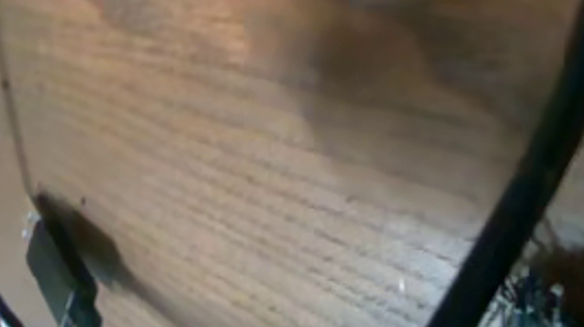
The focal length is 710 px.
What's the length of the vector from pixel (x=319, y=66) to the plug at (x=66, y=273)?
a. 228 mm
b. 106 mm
b. 106 mm
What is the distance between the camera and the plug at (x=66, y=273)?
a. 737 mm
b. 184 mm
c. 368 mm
b. 184 mm
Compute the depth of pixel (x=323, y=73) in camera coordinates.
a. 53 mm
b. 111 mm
b. 111 mm
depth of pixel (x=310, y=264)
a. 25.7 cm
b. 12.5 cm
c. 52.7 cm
b. 12.5 cm
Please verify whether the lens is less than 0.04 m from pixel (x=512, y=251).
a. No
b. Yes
a. No
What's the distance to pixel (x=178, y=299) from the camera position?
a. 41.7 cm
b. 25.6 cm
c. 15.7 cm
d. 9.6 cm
c. 15.7 cm
